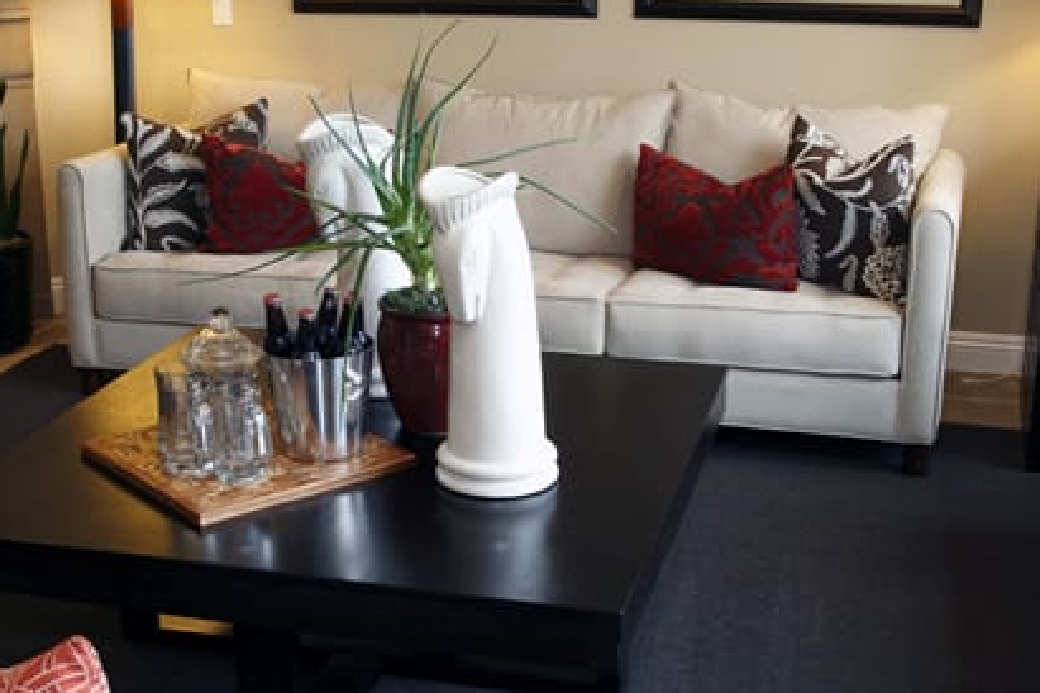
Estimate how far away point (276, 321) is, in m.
2.664
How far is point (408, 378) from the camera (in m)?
2.771
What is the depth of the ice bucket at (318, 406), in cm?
269.1
